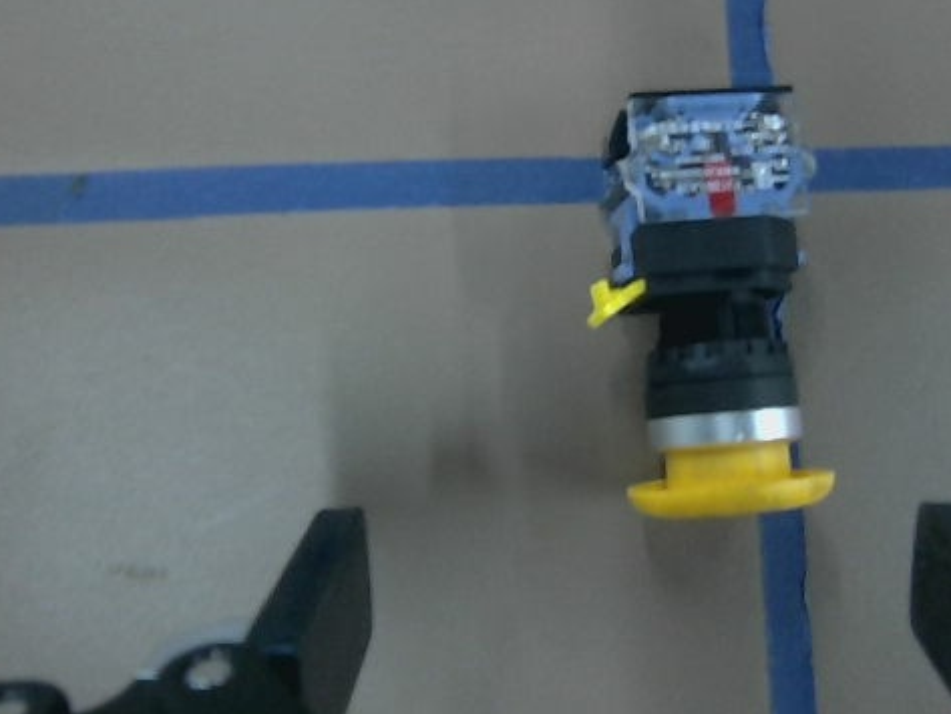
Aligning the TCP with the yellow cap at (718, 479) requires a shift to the right.
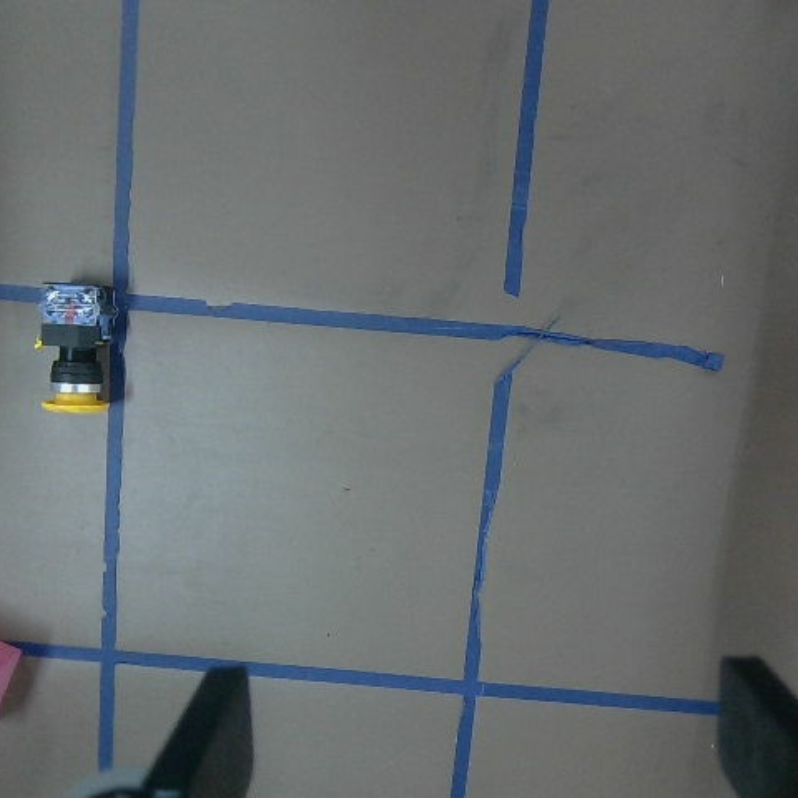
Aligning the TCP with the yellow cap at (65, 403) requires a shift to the left.
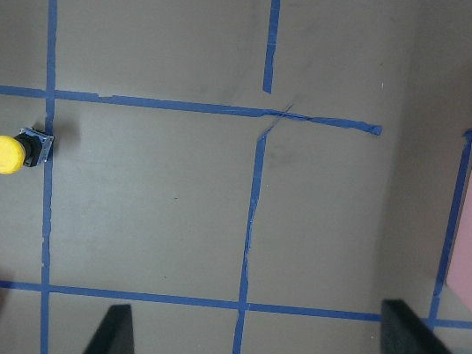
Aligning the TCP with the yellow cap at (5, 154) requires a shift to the left.
